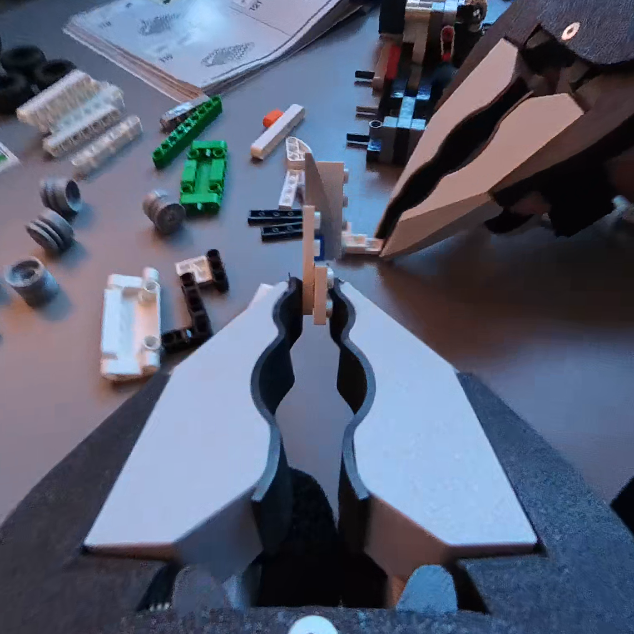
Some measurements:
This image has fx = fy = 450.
From the lens, the spot at pixel 294,247 is about 9.6 inches away.
From the lens, the spot at pixel 421,544 is about 2.5 inches away.
From the lens, the spot at pixel 115,226 is about 10.1 inches away.
From the lens, the spot at pixel 71,71 is about 12.8 inches away.
